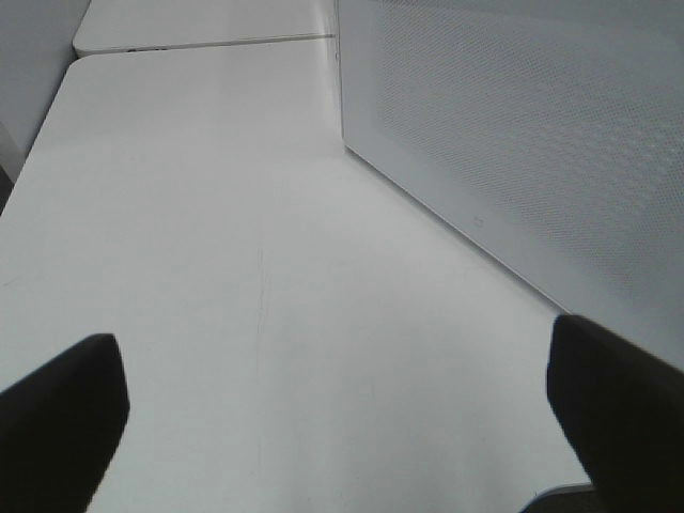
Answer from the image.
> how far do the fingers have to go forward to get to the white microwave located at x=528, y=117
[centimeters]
24.1 cm.
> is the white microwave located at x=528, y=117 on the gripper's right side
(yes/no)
Yes.
